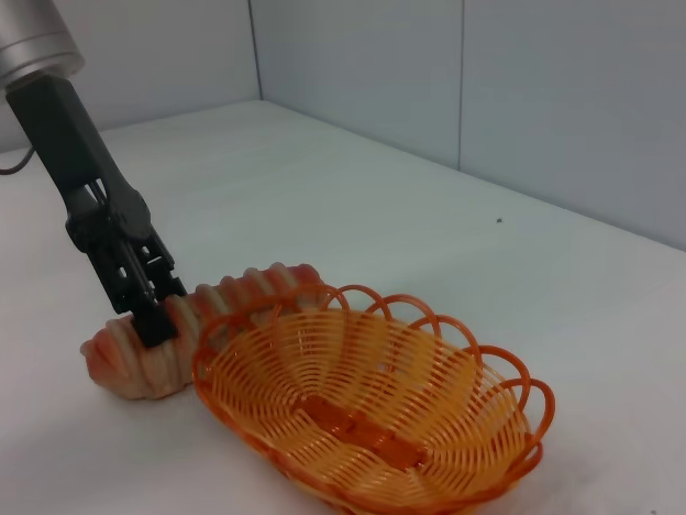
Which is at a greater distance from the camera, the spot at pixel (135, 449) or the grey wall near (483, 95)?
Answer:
the grey wall near (483, 95)
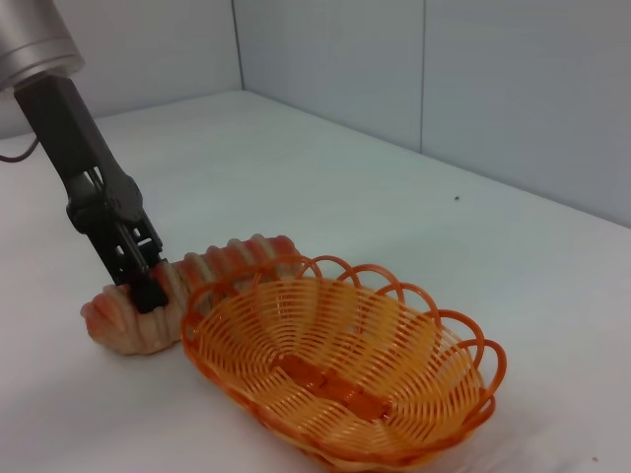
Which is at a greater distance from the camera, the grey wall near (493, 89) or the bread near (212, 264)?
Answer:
the grey wall
